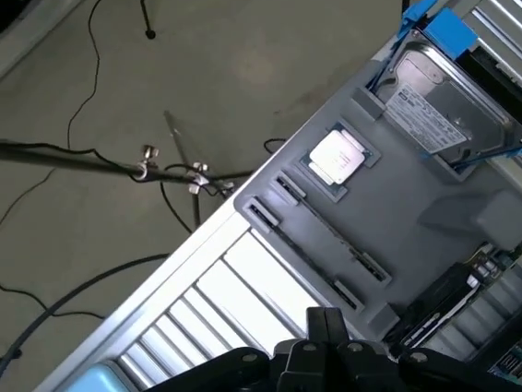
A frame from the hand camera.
To pick up the processor chip near [338, 157], how wide is it across? A rough figure will do.

roughly 4 cm

The grey tray near [434, 206] or the hard drive near [453, 109]: which one is farther away from the camera?

the grey tray

